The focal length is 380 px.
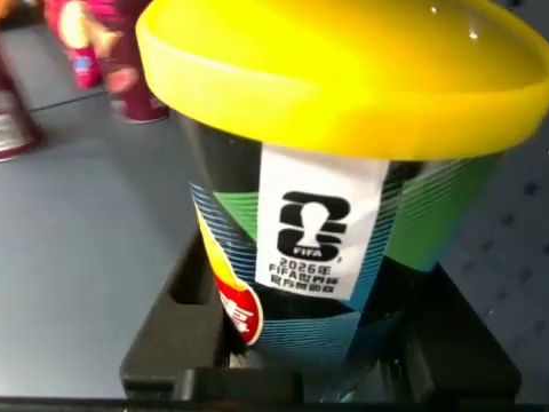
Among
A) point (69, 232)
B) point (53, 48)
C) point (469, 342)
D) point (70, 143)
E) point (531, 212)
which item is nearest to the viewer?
point (469, 342)

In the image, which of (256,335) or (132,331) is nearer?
(256,335)

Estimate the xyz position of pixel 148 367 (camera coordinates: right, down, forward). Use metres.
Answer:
(-0.024, 0.031, 0.071)

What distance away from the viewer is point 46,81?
1.504 ft

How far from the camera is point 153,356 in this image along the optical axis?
0.240ft

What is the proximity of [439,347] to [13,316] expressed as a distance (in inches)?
10.63

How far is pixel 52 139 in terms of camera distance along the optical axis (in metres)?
0.376

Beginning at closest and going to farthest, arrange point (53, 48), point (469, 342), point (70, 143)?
point (469, 342)
point (70, 143)
point (53, 48)

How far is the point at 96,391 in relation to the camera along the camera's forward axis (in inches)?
8.55

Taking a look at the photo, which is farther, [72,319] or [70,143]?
[70,143]

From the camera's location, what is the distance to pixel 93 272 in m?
0.273

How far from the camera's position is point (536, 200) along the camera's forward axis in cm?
20.7

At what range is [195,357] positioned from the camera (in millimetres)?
73

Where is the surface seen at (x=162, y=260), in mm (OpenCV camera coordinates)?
(-85, 42, 285)

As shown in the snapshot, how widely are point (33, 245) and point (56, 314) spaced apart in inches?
2.68

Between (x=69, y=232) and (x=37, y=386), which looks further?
(x=69, y=232)

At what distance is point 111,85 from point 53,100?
11.0 centimetres

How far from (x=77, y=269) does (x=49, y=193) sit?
92 millimetres

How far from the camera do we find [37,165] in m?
0.348

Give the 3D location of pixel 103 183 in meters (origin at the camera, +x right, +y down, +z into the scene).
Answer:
(-0.155, -0.020, 0.338)

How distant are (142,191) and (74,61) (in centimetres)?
23.6

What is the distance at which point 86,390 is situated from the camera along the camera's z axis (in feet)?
0.712

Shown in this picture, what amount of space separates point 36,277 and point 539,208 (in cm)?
32.5
